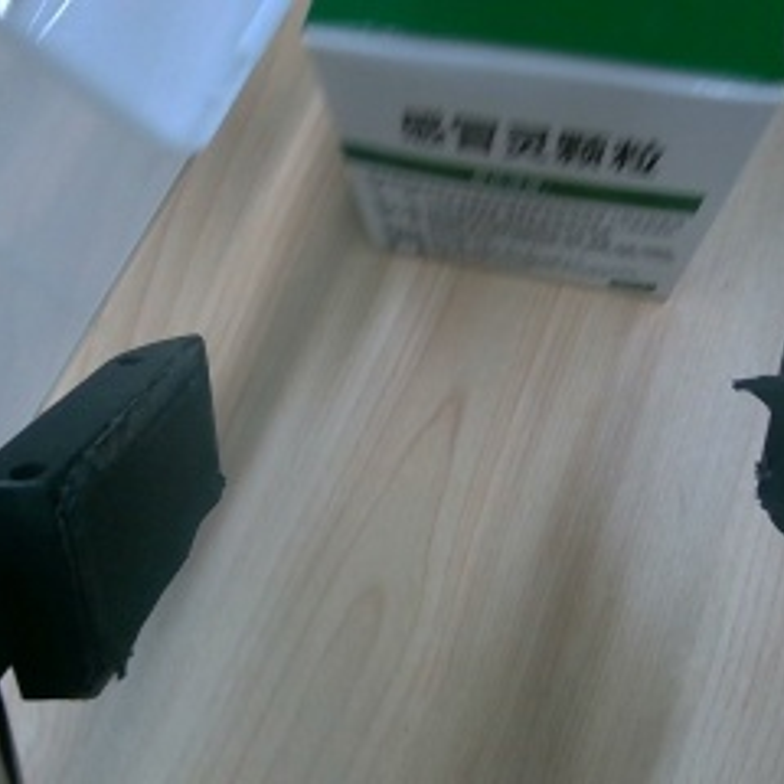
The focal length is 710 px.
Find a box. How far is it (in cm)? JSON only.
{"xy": [553, 122], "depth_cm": 11.8}
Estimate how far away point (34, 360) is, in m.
0.183
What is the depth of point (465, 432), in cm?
16.9
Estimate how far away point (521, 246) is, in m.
0.164
